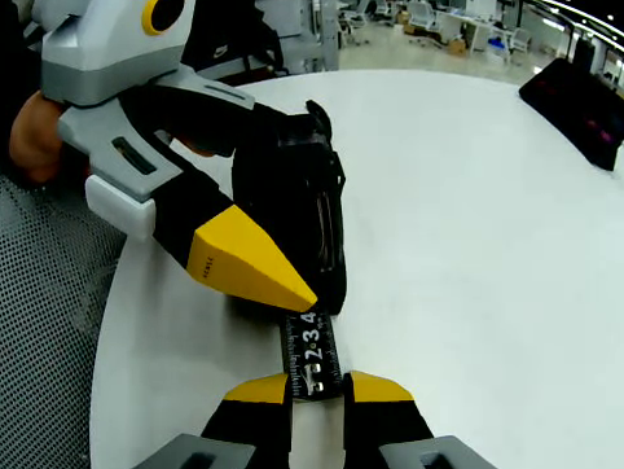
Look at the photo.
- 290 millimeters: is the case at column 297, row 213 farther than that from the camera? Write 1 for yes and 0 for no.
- 0
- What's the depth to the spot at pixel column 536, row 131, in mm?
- 252 millimeters
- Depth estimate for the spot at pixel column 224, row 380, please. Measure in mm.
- 128 millimeters
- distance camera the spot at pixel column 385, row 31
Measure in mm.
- 3365 millimeters
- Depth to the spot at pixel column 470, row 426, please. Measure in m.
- 0.097 meters
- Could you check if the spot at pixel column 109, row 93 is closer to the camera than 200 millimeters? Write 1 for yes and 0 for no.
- 1
